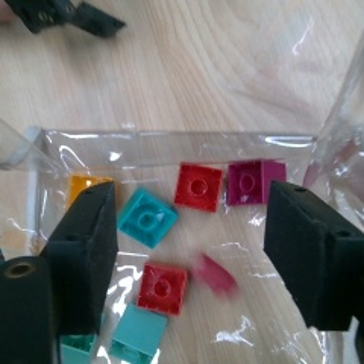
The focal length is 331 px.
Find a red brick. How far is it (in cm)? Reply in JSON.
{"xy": [197, 187], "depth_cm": 24.5}
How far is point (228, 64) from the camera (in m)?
0.27
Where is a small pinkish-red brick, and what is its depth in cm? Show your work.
Position in the image: (216, 274)
Edge pixels: (195, 261), (234, 292)
Size in the image = sqrt((234 - 195)^2 + (292 - 261)^2) = 50 px
Actual size ≈ 3.7 cm
Depth = focal length * actual size / size in the image = 331 * 3.7 / 50 = 24.5 cm
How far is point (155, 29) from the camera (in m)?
0.28
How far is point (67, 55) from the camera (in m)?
0.28
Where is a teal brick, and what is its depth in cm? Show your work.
Position in the image: (148, 217)
Edge pixels: (126, 205), (166, 233)
Size in the image = sqrt((166 - 126)^2 + (233 - 205)^2) = 49 px
Actual size ≈ 3.6 cm
Depth = focal length * actual size / size in the image = 331 * 3.6 / 49 = 24.3 cm
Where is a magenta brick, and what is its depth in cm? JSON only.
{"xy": [255, 180], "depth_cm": 23.7}
